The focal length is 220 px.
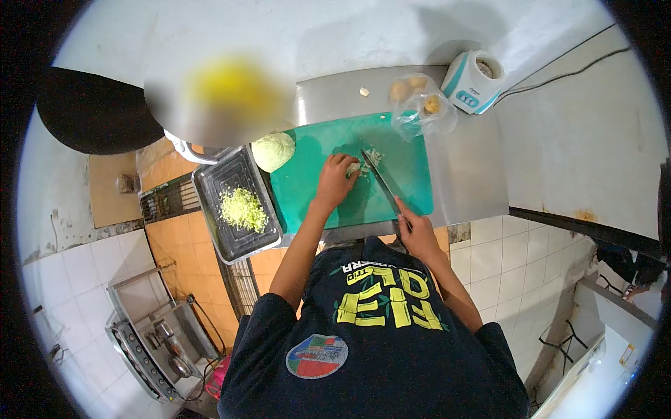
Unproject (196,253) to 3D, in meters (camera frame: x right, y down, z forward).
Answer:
(-1.307, 0.361, 1.506)

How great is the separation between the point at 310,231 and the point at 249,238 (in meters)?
0.291

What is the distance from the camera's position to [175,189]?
1.531 metres

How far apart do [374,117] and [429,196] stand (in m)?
0.266

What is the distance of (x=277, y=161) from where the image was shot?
0.552 m

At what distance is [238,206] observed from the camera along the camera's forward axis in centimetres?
61.4

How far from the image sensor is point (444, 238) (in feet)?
4.383

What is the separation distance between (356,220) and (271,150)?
0.966ft

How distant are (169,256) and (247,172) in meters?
1.823

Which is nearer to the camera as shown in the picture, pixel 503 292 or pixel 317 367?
pixel 317 367

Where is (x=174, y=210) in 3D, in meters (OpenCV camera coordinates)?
(-1.697, -0.017, 1.604)

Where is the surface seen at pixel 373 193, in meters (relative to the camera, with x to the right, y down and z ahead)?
(0.072, -0.050, 0.577)

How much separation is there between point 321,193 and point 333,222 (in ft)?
0.415

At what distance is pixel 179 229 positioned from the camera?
1496mm

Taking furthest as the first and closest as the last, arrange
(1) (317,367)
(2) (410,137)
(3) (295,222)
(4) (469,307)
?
1. (3) (295,222)
2. (2) (410,137)
3. (4) (469,307)
4. (1) (317,367)

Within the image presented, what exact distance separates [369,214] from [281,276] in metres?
0.288

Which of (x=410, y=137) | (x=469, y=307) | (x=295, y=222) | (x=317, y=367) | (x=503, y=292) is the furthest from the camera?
(x=503, y=292)

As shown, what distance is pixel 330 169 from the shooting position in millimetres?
496

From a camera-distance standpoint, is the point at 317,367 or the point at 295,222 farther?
the point at 295,222

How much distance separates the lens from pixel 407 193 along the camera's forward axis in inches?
22.00

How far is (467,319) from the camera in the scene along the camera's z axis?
36.8cm

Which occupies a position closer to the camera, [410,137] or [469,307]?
[469,307]

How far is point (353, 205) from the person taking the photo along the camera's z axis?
0.590 metres
